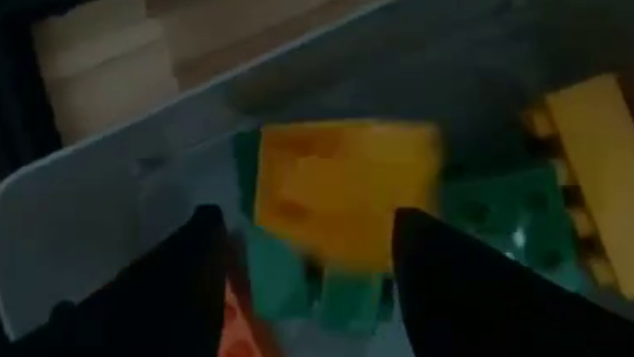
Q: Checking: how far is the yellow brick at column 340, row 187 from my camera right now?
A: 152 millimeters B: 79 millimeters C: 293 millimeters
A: A
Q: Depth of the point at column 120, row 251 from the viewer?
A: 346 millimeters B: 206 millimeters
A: B
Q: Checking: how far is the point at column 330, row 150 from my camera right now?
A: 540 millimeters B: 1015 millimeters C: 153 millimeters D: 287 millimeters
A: C
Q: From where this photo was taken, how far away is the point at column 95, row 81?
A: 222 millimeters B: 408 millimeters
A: A
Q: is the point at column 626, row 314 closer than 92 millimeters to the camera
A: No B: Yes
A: A
